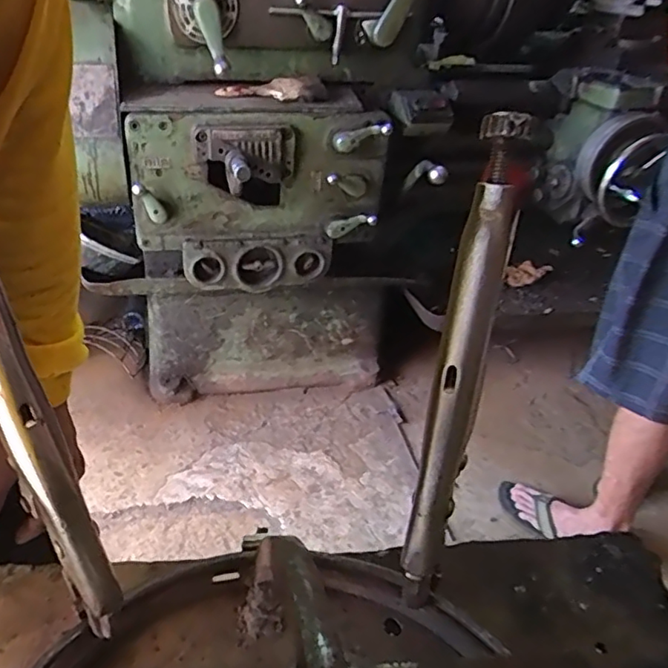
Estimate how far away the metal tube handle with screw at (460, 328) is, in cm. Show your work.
Opposite edges: (512, 111), (419, 604)
Physical span ≈ 16.9 cm
Apparent span = √((512 - 419)² + (604 - 111)²) = 502 px
Focal length ≈ 560 px
Distance = focal length × physical span / apparent span = 560 × 16.9 / 502 = 18.9 cm
